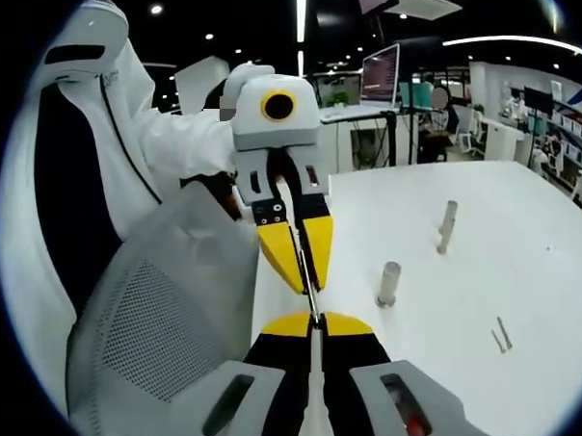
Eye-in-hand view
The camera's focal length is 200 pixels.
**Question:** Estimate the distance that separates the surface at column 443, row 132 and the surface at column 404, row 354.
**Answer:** Around 2.460 metres.

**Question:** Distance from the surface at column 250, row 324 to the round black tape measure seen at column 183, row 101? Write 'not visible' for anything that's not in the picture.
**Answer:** not visible

